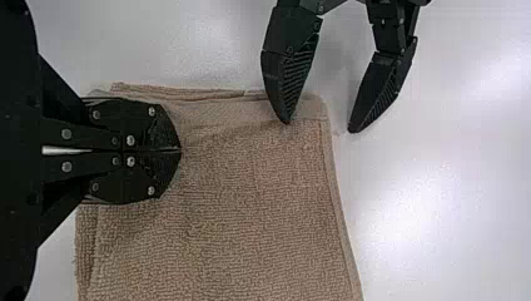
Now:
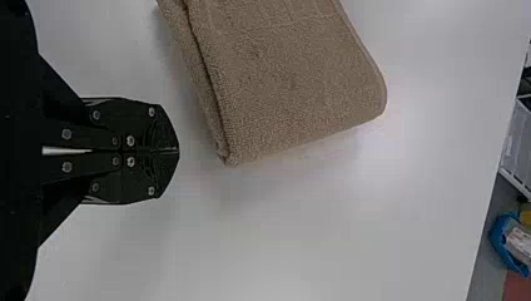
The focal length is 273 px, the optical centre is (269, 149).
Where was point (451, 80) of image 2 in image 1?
[481, 262]
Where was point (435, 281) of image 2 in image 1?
out of view
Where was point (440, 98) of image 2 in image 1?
[460, 286]
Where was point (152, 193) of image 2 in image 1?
on the gripper
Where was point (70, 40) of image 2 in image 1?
out of view
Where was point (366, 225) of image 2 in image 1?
out of view
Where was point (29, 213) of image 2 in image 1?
on the gripper
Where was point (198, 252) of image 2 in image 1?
out of view
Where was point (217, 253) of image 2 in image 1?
out of view
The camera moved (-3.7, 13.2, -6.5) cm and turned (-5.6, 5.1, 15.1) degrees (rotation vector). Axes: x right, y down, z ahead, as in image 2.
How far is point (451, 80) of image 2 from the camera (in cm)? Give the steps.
Same point in image 1: (481, 262)
Lens distortion: small
Corrected for the turn = (481, 262) rotated by (5.6, -5.1, -15.1) degrees = (457, 176)
Parallax in y = 176 - 80 = 96 px
Pixels from centre = 176 - 149 = 27 px
Depth = (focal length · move down - pixels from centre · move ahead) / parallax = (273 · 13.2 - 27 · (-6.5)) / 96 = (3603.6 - (-175.5)) / 96 = 3779.1 / 96 = 39.4 cm
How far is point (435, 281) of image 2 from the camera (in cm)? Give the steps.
Same point in image 1: out of view, so can't triangulate
Estimated depth ≈ 32.6 cm
